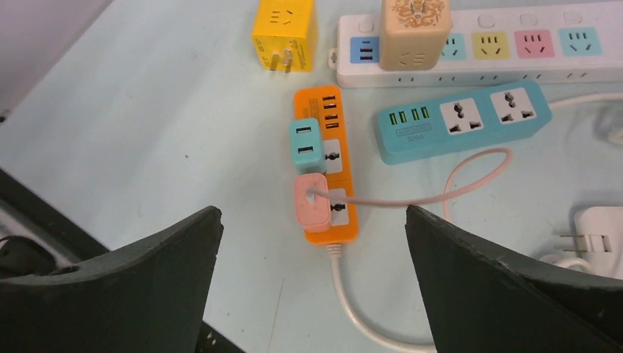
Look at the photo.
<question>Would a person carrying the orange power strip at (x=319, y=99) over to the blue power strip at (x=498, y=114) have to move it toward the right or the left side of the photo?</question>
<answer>right</answer>
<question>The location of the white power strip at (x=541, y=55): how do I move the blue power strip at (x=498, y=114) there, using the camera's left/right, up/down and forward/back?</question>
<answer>right 5.2 cm, up 6.1 cm, forward 1.4 cm</answer>
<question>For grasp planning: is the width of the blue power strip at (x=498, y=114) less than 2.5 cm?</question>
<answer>no</answer>
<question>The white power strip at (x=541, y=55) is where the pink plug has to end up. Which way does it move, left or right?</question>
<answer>right</answer>
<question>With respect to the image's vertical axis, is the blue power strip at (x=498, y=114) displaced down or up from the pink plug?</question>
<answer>up</answer>
